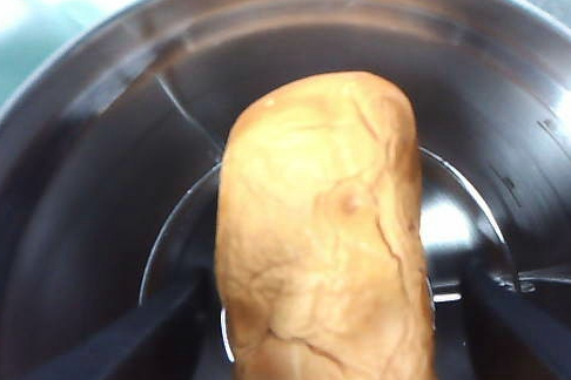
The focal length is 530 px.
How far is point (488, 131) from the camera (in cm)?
12.6
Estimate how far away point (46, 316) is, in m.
0.115
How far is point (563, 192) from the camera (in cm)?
11.8
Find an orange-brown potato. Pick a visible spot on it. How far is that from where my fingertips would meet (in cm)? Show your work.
Where the fingertips would meet: pixel (337, 283), depth: about 12.3 cm
Orange-brown potato: pixel (324, 252), depth: about 9.5 cm
Forward = object depth - fingertip depth = 9.5 - 12.3 = -2.8 cm
Right of the fingertips: about -0.3 cm
Down from the fingertips: about -1.2 cm
Distance = sqrt(forward^2 + right^2 + down^2) = sqrt((-2.8)^2 + (-0.3)^2 + (-1.2)^2) = 3.1 cm
